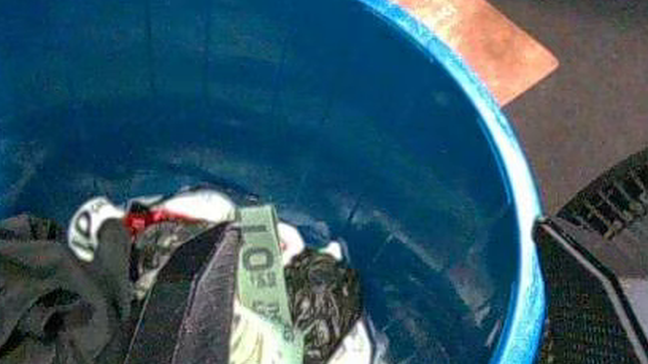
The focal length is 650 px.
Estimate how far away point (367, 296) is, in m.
0.461
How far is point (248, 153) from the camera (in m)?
0.475
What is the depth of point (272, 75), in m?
0.410
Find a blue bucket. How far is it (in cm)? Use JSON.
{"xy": [119, 64], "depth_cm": 39.3}
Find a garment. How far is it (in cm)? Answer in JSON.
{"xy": [324, 286], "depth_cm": 45.9}
